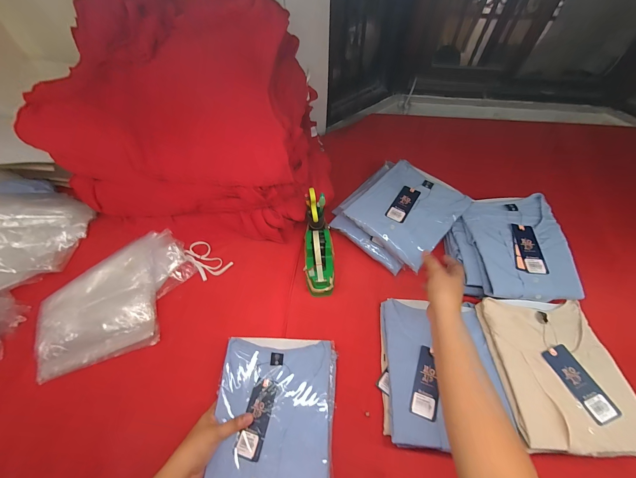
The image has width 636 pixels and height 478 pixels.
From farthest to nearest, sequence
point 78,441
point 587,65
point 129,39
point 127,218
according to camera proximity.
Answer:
point 587,65
point 127,218
point 129,39
point 78,441

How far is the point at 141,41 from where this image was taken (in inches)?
23.61

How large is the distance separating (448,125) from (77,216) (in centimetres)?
113.7

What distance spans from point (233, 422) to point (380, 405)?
280 millimetres

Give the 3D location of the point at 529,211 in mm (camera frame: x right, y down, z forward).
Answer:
(513, -66, 654)

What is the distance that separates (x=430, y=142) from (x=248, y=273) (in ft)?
2.373

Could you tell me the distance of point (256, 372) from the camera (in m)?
0.523

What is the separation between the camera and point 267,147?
0.531 metres

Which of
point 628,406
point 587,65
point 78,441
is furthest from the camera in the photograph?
point 587,65

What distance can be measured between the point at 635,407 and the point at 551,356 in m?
0.128

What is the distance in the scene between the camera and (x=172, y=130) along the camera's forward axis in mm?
589

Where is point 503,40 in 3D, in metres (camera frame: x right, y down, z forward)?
(0.749, -0.803, 1.090)

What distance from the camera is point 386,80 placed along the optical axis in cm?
113.8

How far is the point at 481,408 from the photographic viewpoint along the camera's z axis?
0.346 m

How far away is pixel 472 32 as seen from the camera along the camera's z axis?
1.138 m

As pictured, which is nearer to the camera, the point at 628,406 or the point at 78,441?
the point at 628,406

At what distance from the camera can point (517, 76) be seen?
1118 mm

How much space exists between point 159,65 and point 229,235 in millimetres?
411

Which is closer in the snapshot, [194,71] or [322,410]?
[322,410]

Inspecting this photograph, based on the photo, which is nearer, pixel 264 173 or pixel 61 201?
pixel 264 173

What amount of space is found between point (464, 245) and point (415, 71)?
2.875 feet

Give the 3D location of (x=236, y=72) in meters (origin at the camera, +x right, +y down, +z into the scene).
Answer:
(-0.170, -0.346, 0.560)

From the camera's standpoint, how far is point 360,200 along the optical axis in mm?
673
